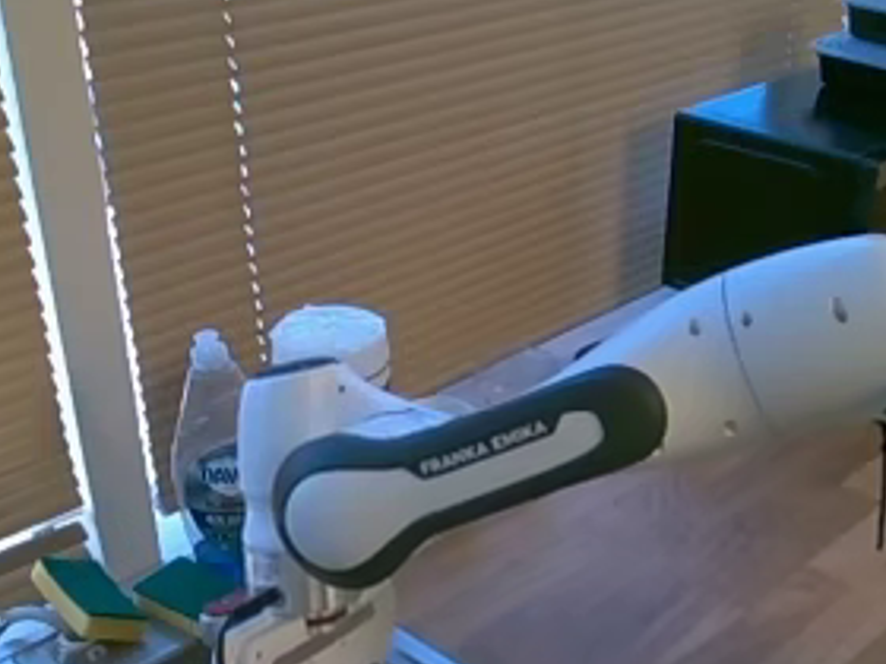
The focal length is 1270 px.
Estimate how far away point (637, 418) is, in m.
0.745
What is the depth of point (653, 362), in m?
0.756
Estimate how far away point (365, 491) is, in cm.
78.1
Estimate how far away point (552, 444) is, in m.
0.756
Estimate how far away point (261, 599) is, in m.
0.904
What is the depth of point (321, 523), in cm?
78.8
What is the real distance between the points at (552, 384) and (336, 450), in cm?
14.1
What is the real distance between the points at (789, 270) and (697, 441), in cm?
11.4
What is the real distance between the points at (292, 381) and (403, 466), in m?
0.146
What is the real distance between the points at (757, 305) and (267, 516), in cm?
37.4
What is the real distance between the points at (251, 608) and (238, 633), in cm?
2.1
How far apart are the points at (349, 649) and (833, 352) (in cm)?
44.5
